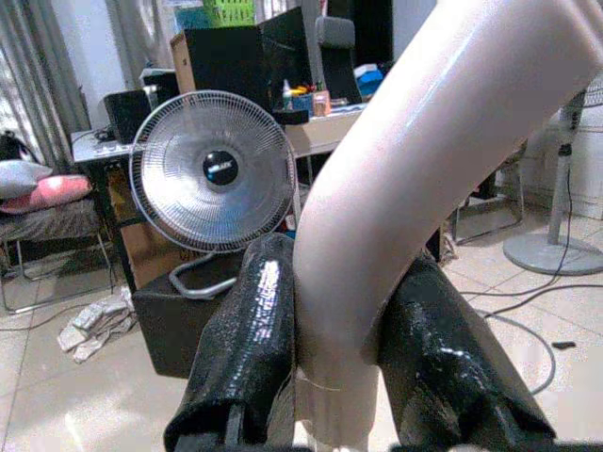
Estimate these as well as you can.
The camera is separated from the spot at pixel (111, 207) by 108.9 centimeters.
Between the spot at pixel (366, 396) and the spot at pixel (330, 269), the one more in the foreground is the spot at pixel (330, 269).
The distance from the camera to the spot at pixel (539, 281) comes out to 133.1 centimeters.
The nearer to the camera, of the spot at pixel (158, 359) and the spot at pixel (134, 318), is the spot at pixel (158, 359).
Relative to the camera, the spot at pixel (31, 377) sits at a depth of 115.5 centimeters.
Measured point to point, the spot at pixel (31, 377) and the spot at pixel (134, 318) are 32.0 centimeters apart.
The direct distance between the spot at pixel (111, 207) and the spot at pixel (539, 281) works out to 142.3 centimeters.
